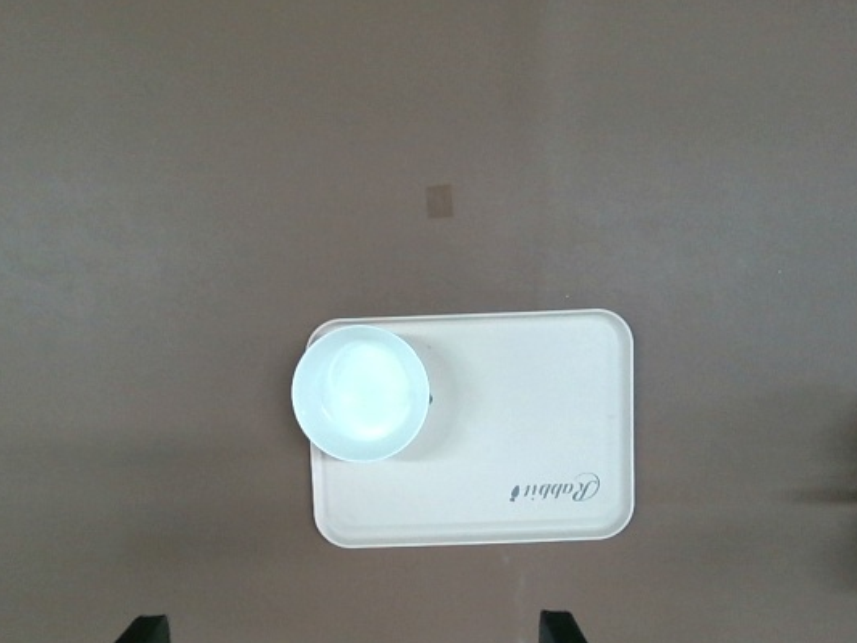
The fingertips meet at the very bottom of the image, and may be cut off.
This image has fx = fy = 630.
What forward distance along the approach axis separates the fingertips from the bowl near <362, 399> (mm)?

414 mm

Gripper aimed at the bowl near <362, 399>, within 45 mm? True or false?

true

